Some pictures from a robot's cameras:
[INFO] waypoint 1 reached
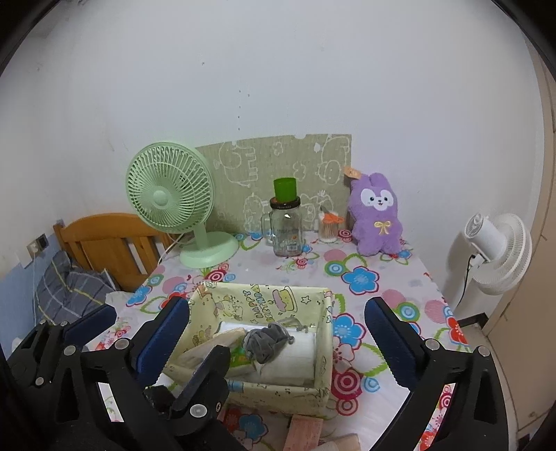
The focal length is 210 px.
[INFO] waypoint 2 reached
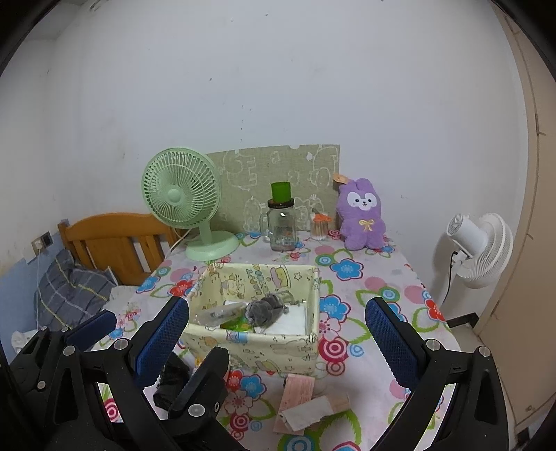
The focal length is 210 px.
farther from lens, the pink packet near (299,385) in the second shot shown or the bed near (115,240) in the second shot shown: The bed
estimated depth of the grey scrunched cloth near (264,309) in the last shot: 11.9 inches
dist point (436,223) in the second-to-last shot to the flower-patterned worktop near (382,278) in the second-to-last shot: 15.2 inches
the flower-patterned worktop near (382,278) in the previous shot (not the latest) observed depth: 16.3 inches
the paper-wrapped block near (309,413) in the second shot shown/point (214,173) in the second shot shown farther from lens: Point (214,173) in the second shot shown
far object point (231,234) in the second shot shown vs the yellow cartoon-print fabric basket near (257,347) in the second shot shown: Point (231,234) in the second shot shown
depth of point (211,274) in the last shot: 14.5 inches
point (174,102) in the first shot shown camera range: 19.0 inches
